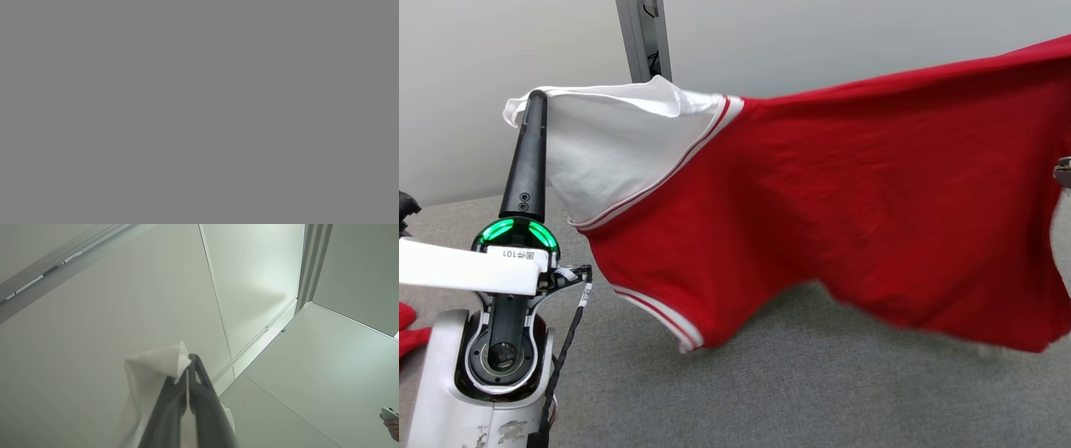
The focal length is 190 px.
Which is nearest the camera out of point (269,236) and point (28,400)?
point (28,400)
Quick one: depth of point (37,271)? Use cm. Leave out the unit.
44.5
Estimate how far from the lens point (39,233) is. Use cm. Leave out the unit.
41.5
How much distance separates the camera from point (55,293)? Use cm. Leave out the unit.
49.6
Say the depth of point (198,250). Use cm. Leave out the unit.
74.9
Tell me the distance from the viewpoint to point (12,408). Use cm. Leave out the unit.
51.8
